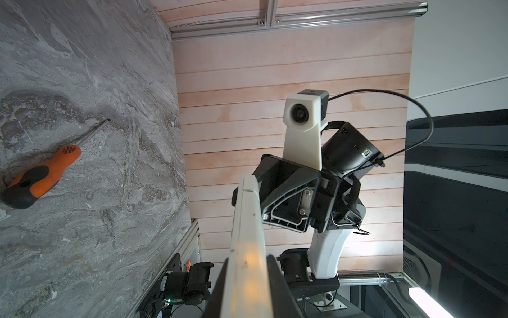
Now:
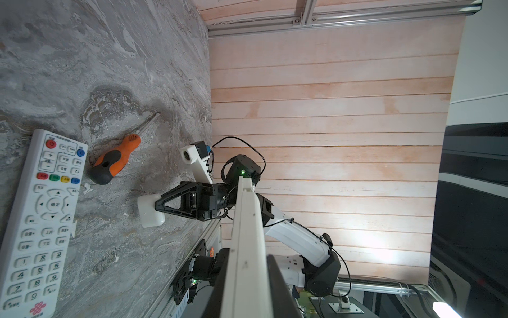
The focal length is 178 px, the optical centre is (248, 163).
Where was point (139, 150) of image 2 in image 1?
[82, 163]
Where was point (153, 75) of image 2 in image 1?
[98, 78]
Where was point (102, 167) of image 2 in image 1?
[19, 188]
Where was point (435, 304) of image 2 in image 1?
[410, 289]
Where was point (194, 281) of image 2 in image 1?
[168, 300]
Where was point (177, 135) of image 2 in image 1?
[136, 143]
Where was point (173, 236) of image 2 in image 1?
[137, 255]
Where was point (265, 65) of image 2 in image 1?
[234, 67]
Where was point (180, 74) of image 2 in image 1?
[137, 77]
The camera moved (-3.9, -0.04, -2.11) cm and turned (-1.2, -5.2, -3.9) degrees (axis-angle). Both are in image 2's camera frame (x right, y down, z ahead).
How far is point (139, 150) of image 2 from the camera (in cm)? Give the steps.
Same point in image 1: (82, 163)
Lens distortion: small
With the camera's turn undone = (82, 163) rotated by (1.2, 5.2, 3.9) degrees = (110, 149)
Disparity in x = 110 − 139 = -29 px
Pixels from centre = 110 − 248 = -138 px
Depth = (focal length × move right − pixels from centre × move ahead) / disparity = (178 × (-3.9) − (-138) × (-2.11)) / (-29) = (-694.2 − 291.18) / (-29) = -985.38 / (-29) = 34.0 cm
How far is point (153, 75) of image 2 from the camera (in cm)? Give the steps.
Same point in image 1: (98, 78)
Lens distortion: small
With the camera's turn undone = (98, 78) rotated by (1.2, 5.2, 3.9) degrees = (128, 70)
Disparity in x = 128 − 153 = -25 px
Pixels from centre = 128 − 248 = -120 px
Depth = (focal length × move right − pixels from centre × move ahead) / disparity = (178 × (-3.9) − (-120) × (-2.11)) / (-25) = (-694.2 − 253.2) / (-25) = -947.4 / (-25) = 37.9 cm
